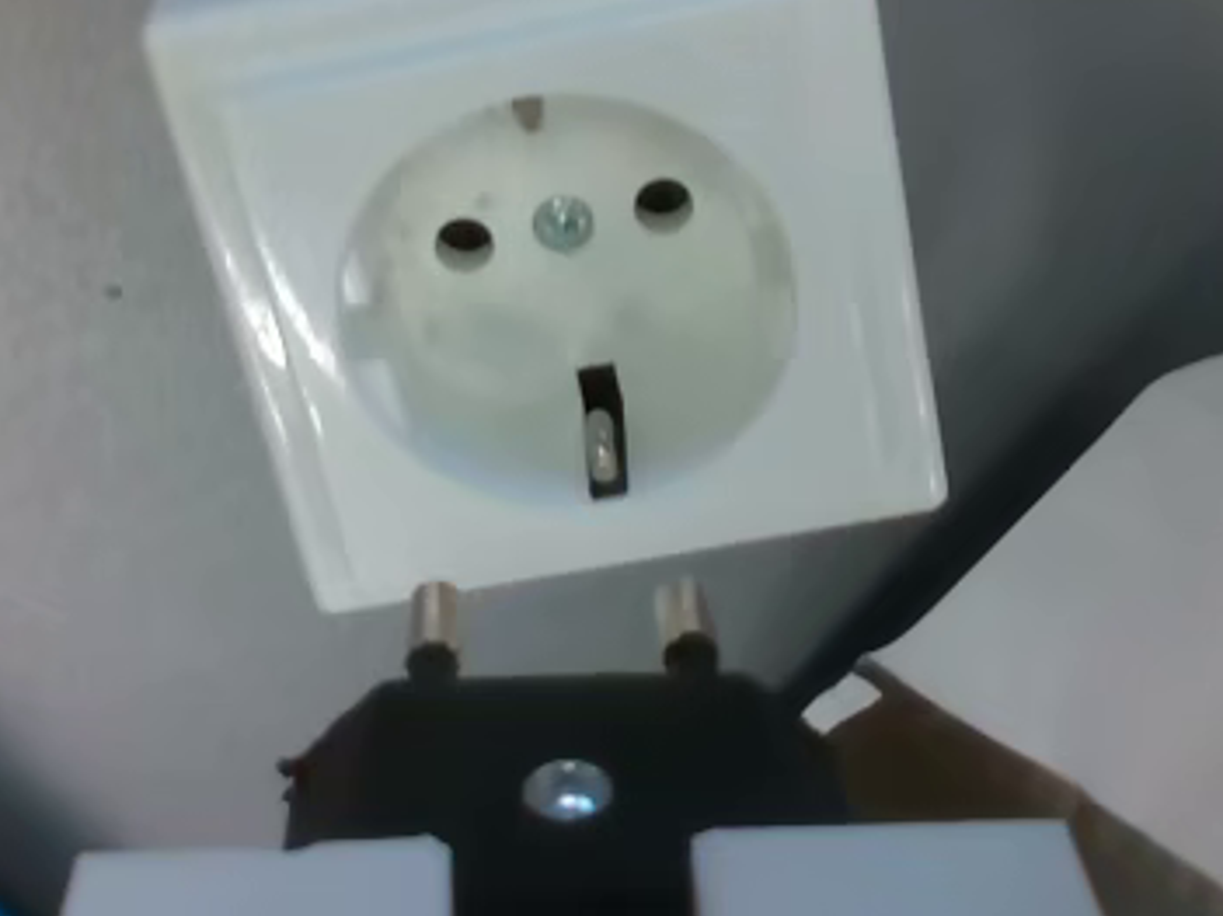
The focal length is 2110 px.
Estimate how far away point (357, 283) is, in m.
0.18
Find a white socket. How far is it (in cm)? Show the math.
Pixel: (524, 74)
Edge pixels: (217, 266), (891, 119)
Size in the image = sqrt((891 - 217)^2 + (266 - 119)^2) = 690 px
Real size ≈ 5.9 cm
Depth = focal length * real size / size in the image = 2110 * 5.9 / 690 = 18.0 cm
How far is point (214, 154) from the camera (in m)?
0.18
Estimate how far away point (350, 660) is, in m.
0.26
